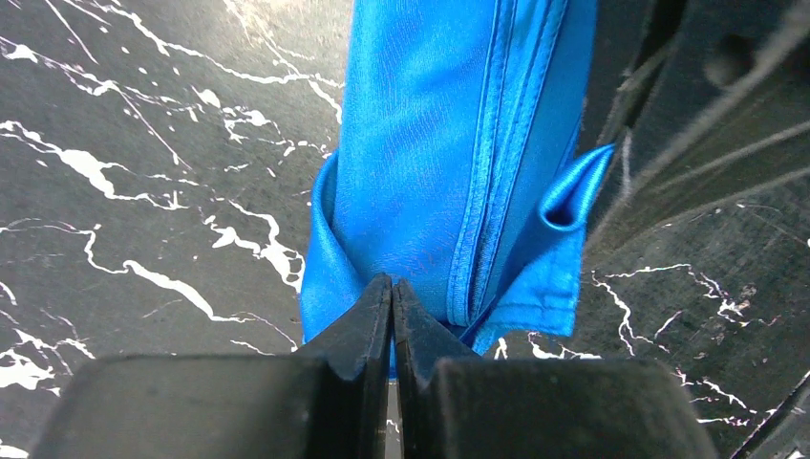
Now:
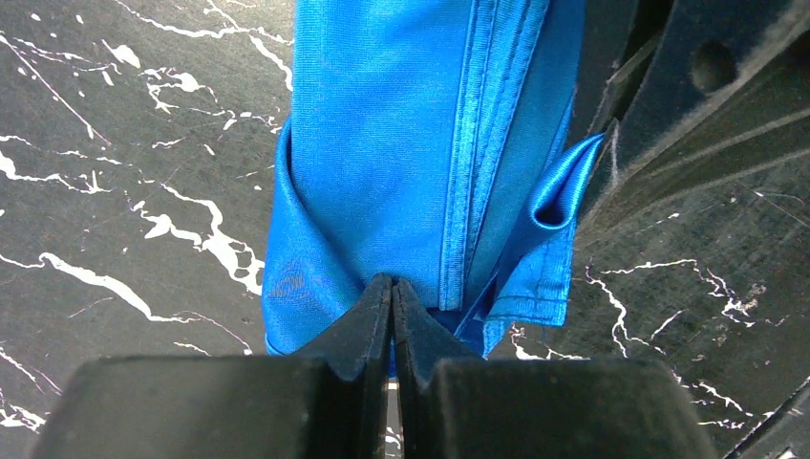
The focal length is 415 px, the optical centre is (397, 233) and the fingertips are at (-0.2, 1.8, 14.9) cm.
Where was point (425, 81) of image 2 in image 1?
[447, 127]
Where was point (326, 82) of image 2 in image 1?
[367, 126]
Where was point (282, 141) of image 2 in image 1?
[323, 171]
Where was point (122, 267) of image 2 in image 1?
[192, 272]
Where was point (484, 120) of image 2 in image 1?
[498, 155]
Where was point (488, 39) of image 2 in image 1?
[500, 91]
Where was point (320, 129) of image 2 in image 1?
[361, 161]
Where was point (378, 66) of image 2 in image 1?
[410, 114]
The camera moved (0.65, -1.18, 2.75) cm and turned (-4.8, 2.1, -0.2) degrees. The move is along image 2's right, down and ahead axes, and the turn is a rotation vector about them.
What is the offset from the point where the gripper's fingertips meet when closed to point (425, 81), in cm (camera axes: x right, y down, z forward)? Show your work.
Match in image 1: (447, 127)
Lens distortion: small
With the camera's turn undone = (447, 127) rotated by (4.8, -2.1, 0.2) degrees = (433, 90)
Shift in y = 90 − 81 = 9 px, too small to triangulate
Depth by eye ≈ 13.4 cm
Right of the camera = (x − centre x) × depth ÷ focal length = (425 − 397) × 13.4 ÷ 415 = 0.9 cm
Down from the camera = (y − centre y) × depth ÷ focal length = (81 − 233) × 13.4 ÷ 415 = -4.9 cm
Offset = (right, down, depth) − fingertips = (0.9, -4.9, 13.4) − (-0.2, 1.8, 14.9) = (1.1, -6.7, -1.5) cm
If I closed now, would that point be between the fingertips? no
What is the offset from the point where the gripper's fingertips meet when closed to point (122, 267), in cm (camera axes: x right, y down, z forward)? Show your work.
Match in image 1: (192, 272)
Lens distortion: small
With the camera's turn undone = (192, 272) rotated by (4.8, -2.1, 0.2) degrees = (174, 237)
Shift in x = 174 − 122 = 52 px
Pixels from centre = 174 − 397 = -223 px
Depth = (focal length × move right − pixels from centre × move ahead) ÷ shift = (415 × 0.65 − (-223) × 2.75) ÷ 52 = (269.75 − (-613.25)) ÷ 52 = 883 ÷ 52 = 17.0 cm
Right of the camera = (x − centre x) × depth ÷ focal length = (122 − 397) × 17.0 ÷ 415 = -11.3 cm
Down from the camera = (y − centre y) × depth ÷ focal length = (267 − 233) × 17.0 ÷ 415 = 1.4 cm
Offset = (right, down, depth) − fingertips = (-11.3, 1.4, 17.0) − (-0.2, 1.8, 14.9) = (-11.1, -0.4, 2.1) cm
If I closed now, would that point be between the fingertips? no
